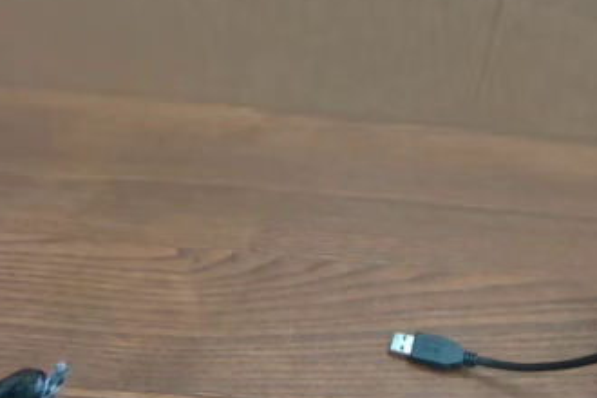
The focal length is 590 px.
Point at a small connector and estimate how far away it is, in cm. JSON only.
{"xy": [433, 351], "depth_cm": 32.9}
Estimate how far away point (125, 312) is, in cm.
34.1
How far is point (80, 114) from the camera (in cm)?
56.2
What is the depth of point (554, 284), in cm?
40.7
